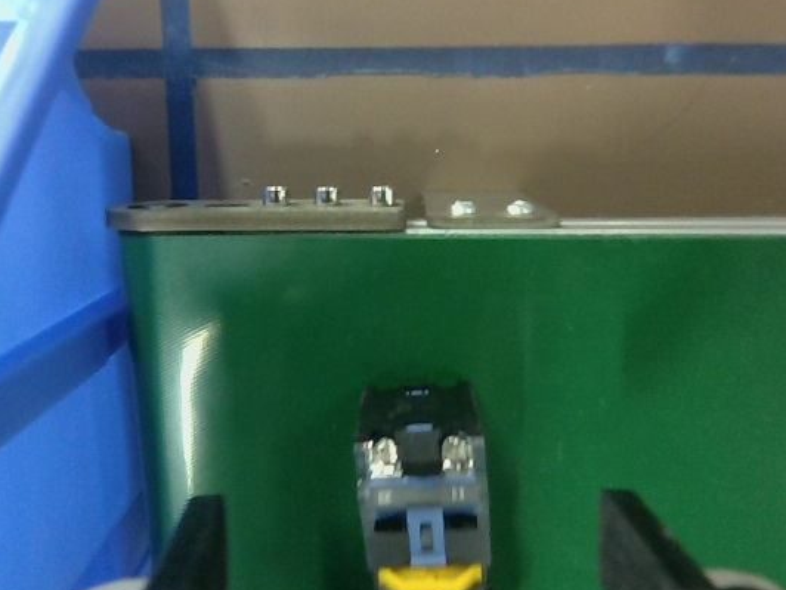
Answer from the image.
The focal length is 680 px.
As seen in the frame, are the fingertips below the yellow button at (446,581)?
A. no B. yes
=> A
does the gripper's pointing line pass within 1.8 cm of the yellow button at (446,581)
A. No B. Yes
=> A
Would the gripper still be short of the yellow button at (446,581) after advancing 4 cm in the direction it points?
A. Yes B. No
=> B
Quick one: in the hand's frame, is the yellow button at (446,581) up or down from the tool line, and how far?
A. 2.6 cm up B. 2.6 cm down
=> B
